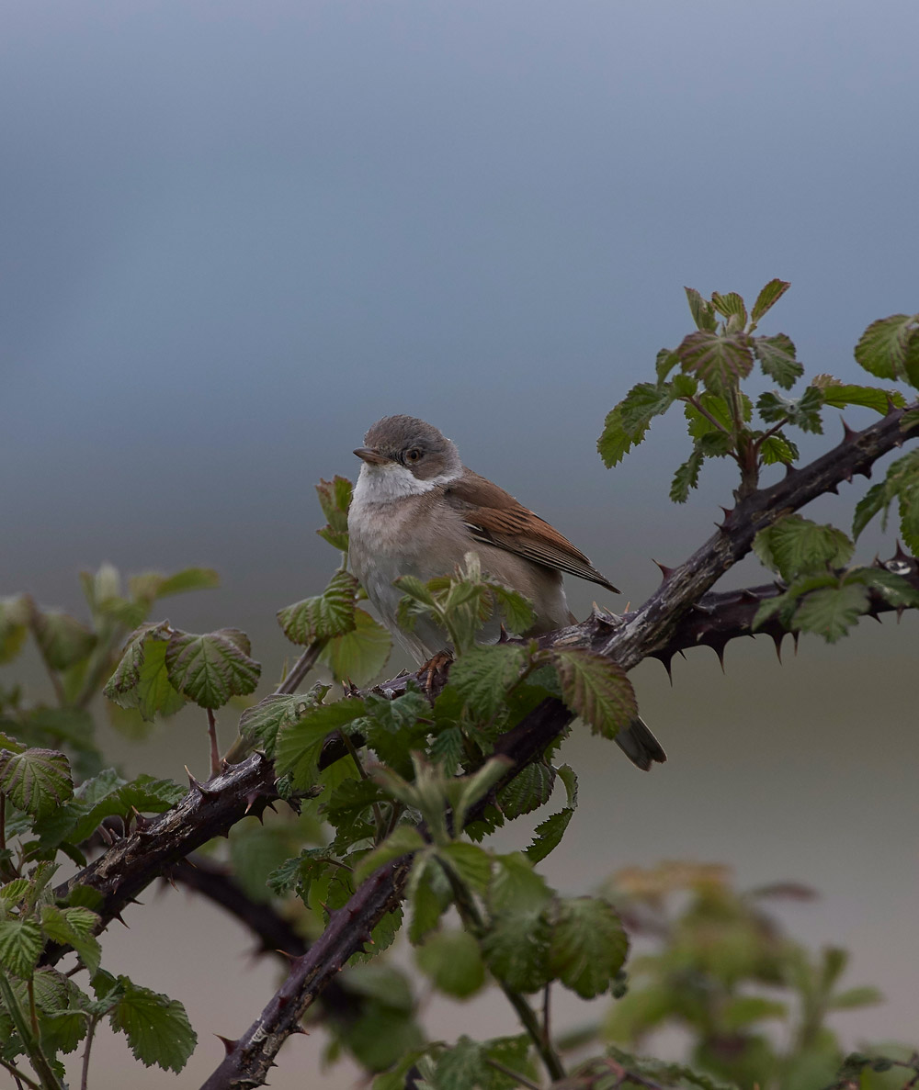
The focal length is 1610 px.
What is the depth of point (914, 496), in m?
0.293
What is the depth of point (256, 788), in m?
0.335
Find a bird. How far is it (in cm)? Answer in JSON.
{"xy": [453, 525], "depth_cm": 47.4}
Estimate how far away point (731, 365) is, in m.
0.303
